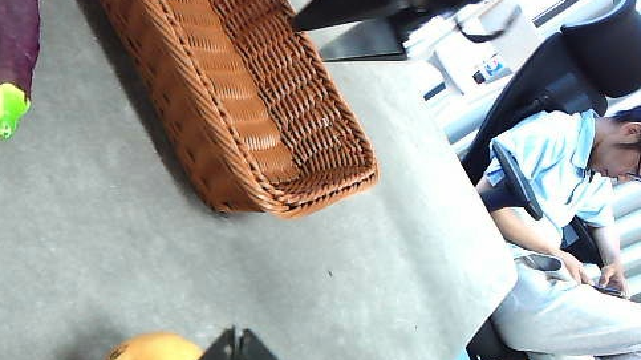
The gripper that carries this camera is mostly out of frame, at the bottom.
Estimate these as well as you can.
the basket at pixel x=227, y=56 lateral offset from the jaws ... left: 8mm
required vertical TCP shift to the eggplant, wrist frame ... up: 68mm
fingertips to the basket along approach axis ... 431mm
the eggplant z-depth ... 315mm
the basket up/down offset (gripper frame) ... up: 28mm
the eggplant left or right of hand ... left
